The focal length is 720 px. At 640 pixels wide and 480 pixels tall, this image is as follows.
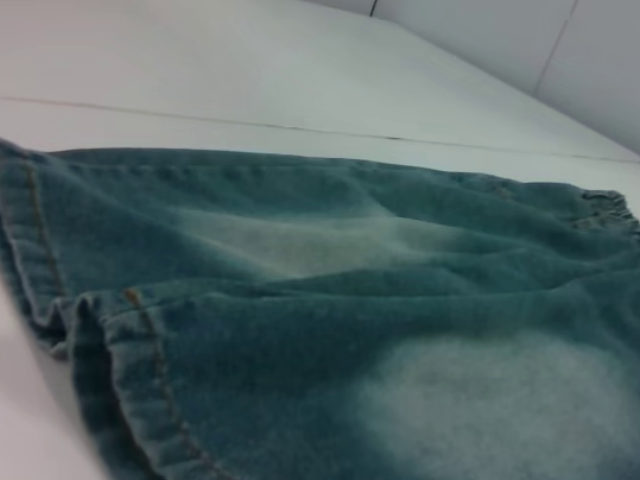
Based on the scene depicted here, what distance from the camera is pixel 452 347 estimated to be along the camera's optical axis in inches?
12.89

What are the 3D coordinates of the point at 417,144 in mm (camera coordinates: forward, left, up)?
(675, -91, 90)

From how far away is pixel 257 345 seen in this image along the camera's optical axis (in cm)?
27.1

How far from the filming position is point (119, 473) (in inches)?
8.91

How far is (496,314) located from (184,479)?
0.185 m

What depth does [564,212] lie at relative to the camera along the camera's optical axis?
56.6cm

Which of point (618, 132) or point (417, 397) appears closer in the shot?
point (417, 397)

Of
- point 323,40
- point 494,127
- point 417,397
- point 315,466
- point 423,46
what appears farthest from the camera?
point 423,46

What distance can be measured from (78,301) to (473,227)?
12.22 inches

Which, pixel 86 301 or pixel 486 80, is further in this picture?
pixel 486 80

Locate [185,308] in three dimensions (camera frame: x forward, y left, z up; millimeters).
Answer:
(262, 48, -25)

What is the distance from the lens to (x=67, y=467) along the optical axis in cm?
22.5

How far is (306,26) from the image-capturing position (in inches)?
41.71

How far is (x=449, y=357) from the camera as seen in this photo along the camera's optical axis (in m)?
0.322

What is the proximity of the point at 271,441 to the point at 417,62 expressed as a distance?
0.921m

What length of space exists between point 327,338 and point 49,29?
1.540 ft

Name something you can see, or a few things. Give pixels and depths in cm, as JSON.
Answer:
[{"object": "shorts", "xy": [374, 303], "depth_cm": 31.4}]

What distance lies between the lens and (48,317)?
10.59 inches
